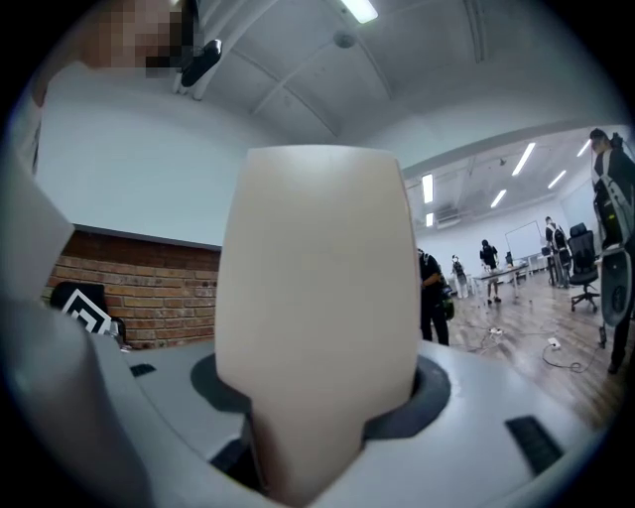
Say which is nearer to the lens: point (327,199) or point (287,119). Point (327,199).
Judging from the image, how far is point (299,224) from point (327,199)? Answer in cm. About 2 centimetres.
Please report the distance between the lens and point (299,224). Answer in cm. About 7 centimetres.
